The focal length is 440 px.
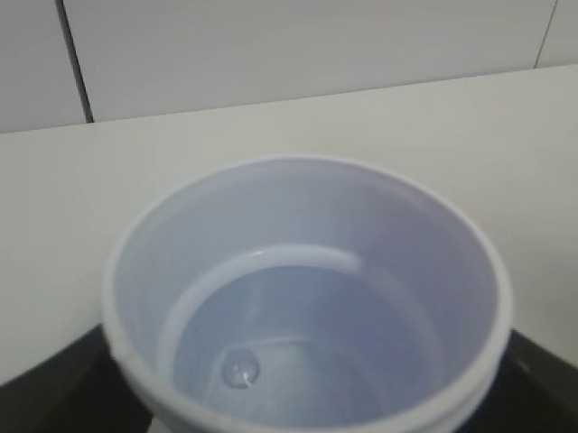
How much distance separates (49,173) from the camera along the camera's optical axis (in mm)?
270

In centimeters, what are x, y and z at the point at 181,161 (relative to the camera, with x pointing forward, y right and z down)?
(28.4, -6.8, -2.6)

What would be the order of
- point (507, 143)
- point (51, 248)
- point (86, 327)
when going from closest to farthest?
point (86, 327), point (51, 248), point (507, 143)

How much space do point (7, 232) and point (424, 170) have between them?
236 millimetres

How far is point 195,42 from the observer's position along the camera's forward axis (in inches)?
12.64

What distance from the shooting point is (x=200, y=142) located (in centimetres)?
30.6

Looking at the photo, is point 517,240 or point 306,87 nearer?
point 517,240

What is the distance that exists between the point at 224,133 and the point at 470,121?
0.185 metres

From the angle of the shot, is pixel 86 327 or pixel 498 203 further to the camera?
pixel 498 203

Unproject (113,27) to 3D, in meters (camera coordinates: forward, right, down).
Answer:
(0.299, -0.117, -0.116)

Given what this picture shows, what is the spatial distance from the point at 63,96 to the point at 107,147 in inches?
2.09

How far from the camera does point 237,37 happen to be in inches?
12.96

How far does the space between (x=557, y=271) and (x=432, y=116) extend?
0.558 ft

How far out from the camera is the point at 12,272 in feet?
0.660

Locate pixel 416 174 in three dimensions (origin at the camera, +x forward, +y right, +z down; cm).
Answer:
(27.5, 7.9, -1.7)

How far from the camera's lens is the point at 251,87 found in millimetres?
354

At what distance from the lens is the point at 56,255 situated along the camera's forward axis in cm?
21.1

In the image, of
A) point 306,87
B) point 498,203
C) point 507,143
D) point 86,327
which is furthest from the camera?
point 306,87

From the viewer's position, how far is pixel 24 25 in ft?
0.925

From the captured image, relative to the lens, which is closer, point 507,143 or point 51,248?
point 51,248

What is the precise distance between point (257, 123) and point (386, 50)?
13.3 centimetres

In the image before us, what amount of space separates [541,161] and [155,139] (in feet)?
0.842

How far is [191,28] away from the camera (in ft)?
1.032
